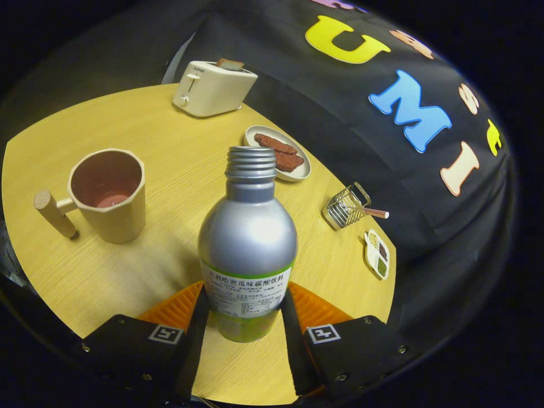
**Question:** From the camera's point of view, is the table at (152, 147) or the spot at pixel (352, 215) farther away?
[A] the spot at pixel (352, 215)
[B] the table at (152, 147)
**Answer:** A

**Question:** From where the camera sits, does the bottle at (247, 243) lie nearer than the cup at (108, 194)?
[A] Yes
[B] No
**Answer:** A

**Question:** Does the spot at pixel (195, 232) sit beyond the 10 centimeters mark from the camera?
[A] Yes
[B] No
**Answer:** A

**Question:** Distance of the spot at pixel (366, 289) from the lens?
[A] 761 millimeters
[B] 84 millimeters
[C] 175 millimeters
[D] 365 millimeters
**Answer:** D

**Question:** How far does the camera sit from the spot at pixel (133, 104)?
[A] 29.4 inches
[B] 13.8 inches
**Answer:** B

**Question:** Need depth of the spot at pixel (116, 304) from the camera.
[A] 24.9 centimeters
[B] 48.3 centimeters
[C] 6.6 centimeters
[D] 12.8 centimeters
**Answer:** D

